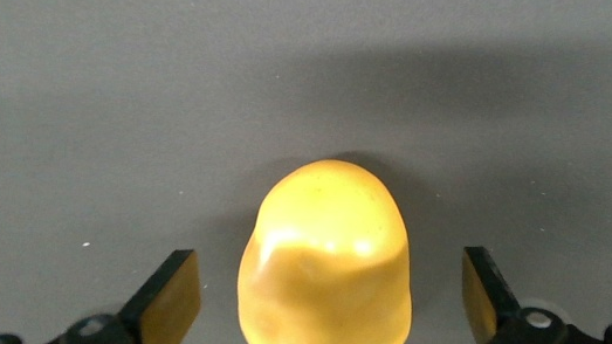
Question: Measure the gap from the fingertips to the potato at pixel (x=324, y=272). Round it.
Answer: 0.02 m

